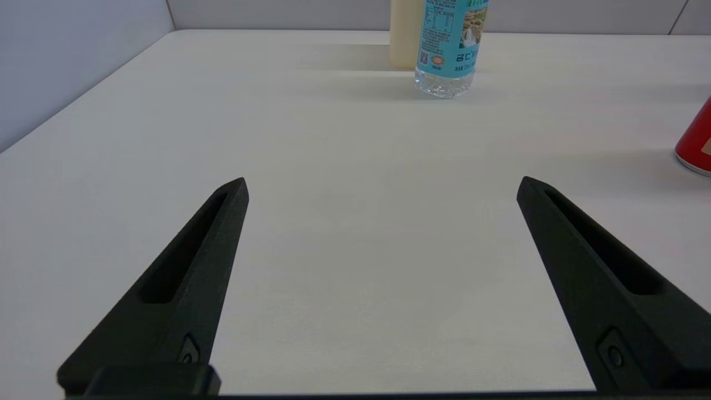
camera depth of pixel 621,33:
22.9 in.
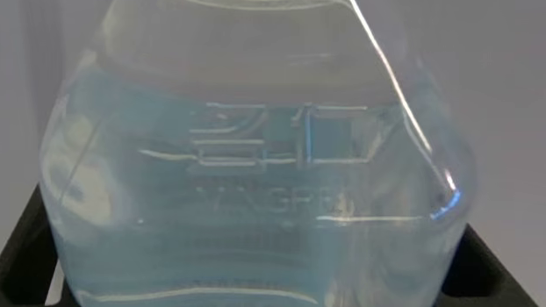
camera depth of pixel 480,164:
13.1 in.
